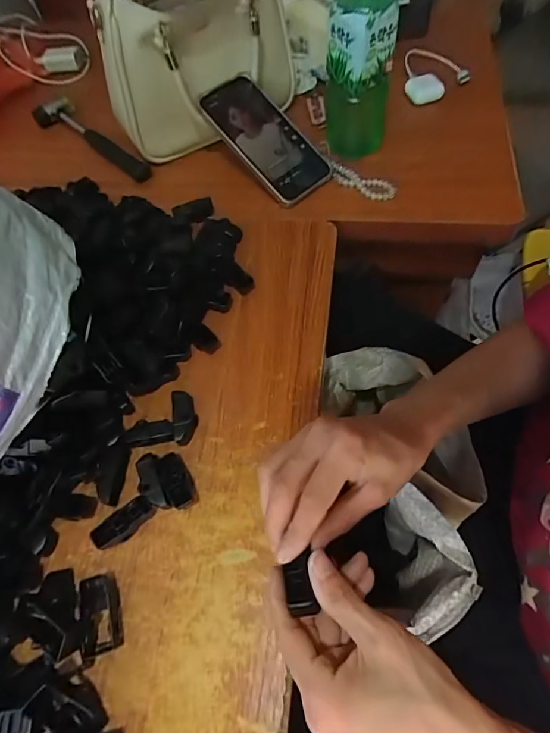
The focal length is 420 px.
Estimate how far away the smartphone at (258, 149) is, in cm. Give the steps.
Opposite edges: (216, 87), (311, 193)
Actual span across the view ≈ 17.2 cm
Span in pixels = √((311 - 216)² + (193 - 87)²) = 142 px
Depth = focal length × actual span / span in pixels = 420 × 17.2 / 142 = 50.9 cm
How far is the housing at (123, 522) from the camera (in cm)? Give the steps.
Opposite edges: (95, 546), (151, 502)
Actual span across the view ≈ 5.7 cm
Span in pixels = √((151 - 95)² + (546 - 502)²) = 71 px
Depth = focal length × actual span / span in pixels = 420 × 5.7 / 71 = 33.7 cm
